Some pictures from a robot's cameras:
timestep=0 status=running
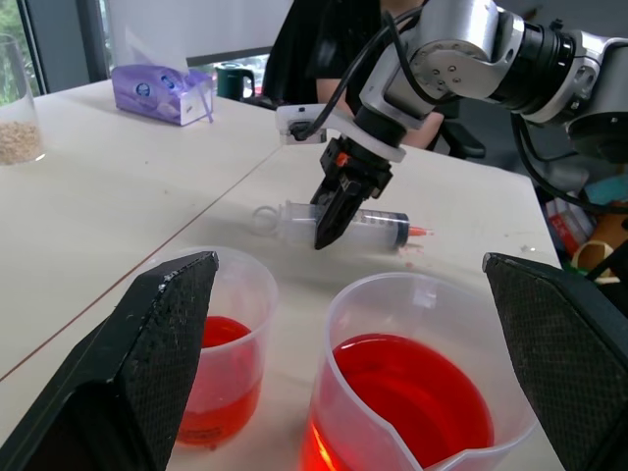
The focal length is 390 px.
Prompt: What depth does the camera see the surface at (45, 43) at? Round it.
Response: 38 inches

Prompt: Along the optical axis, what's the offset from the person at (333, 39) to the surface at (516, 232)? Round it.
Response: -20 inches

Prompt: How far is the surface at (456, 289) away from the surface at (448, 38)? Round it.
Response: 7 inches

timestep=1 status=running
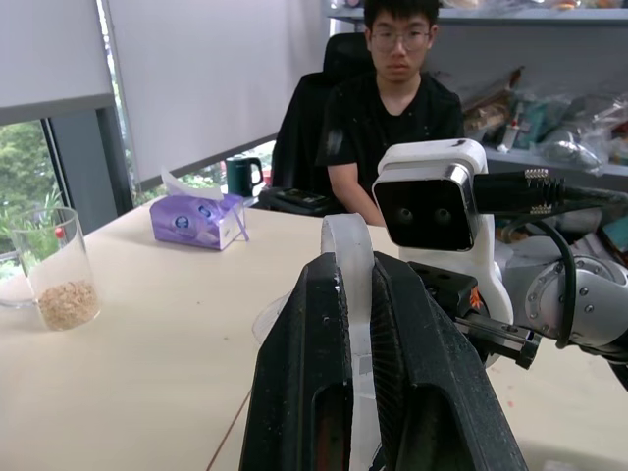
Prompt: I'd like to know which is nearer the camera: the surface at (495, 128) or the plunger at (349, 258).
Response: the plunger at (349, 258)

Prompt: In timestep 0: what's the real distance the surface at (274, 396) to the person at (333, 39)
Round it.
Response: 38 inches

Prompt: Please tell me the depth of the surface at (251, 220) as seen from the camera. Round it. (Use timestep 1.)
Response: 28 inches

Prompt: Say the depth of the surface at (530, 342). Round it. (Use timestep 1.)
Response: 6 inches

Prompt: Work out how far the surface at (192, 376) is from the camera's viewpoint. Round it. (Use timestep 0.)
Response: 3 inches

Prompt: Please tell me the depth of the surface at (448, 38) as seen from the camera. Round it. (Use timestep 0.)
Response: 10 inches

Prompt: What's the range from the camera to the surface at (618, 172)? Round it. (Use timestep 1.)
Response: 48 inches

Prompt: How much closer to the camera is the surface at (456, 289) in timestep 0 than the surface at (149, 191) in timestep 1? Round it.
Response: 33 inches

